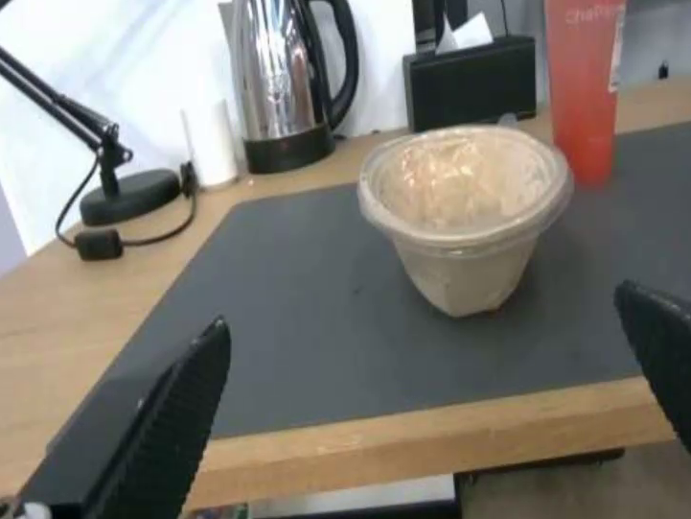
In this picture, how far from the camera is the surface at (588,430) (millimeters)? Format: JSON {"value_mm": 228}
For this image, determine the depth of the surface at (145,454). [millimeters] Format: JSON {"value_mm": 78}
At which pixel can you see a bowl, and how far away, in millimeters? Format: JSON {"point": [464, 210], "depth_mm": 398}
